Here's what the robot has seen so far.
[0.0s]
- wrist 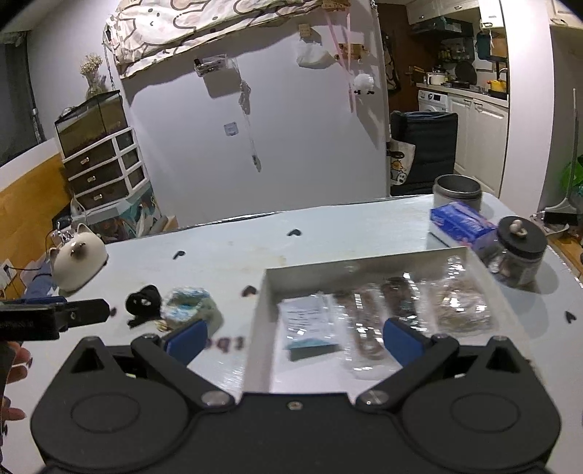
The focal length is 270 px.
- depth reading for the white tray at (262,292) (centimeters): 37.1
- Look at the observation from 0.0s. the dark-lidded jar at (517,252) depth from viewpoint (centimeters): 30.5
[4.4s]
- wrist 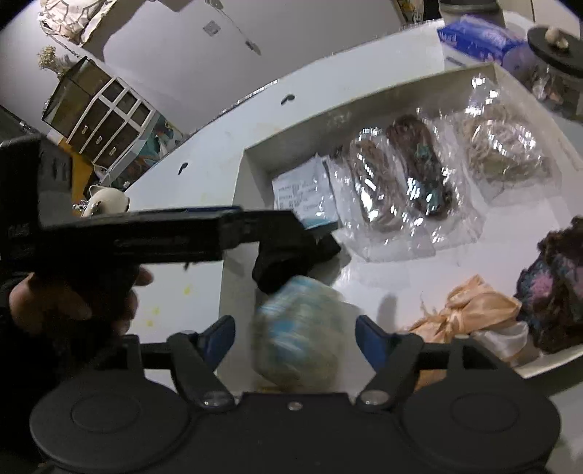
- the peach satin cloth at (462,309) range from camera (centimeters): 14.9
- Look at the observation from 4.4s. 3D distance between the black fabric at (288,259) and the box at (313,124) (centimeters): 16.1
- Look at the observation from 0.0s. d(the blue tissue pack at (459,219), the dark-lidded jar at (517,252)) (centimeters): 12.8
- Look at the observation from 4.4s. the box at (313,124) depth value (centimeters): 28.1
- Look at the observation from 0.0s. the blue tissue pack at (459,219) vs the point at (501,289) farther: blue tissue pack at (459,219)
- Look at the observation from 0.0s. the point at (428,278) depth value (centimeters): 39.0
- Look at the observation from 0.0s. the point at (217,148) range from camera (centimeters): 112.6
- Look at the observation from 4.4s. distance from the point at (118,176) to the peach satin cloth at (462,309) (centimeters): 132.2
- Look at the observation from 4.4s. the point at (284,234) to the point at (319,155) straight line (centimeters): 14.3
